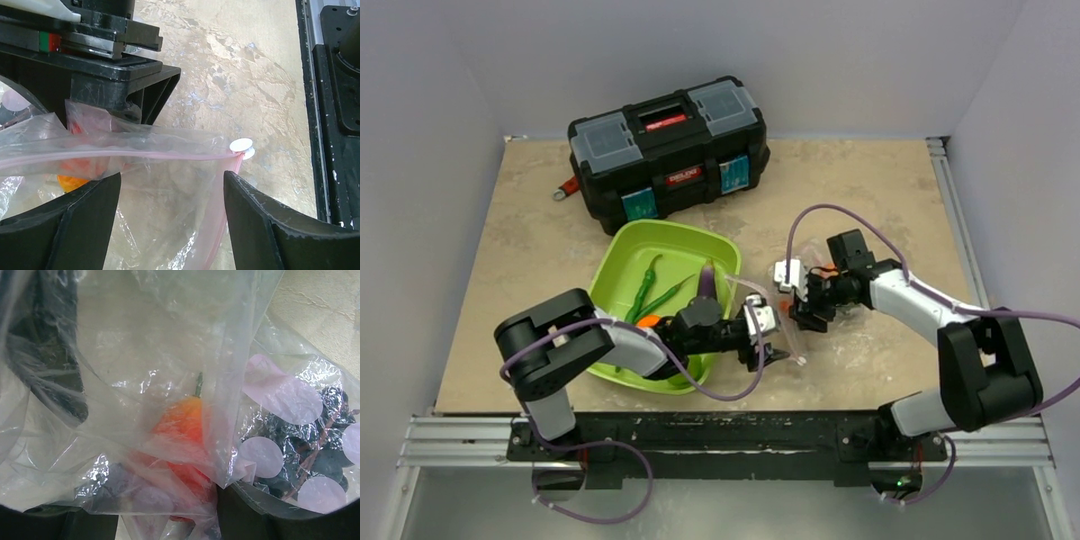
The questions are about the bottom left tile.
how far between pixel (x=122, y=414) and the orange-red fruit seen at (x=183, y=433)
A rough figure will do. Roughly 6 cm.
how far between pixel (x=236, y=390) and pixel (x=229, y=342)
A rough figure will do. Roughly 4 cm.
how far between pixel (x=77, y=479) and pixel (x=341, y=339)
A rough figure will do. Roughly 22 cm.
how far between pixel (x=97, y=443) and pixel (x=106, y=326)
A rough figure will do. Roughly 9 cm.
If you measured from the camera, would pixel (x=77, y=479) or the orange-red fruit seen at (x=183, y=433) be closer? The orange-red fruit seen at (x=183, y=433).
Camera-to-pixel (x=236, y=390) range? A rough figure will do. Roughly 16 cm.
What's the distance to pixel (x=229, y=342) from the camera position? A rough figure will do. Roughly 18 cm.
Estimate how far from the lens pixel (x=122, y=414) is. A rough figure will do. Roughly 17 cm.
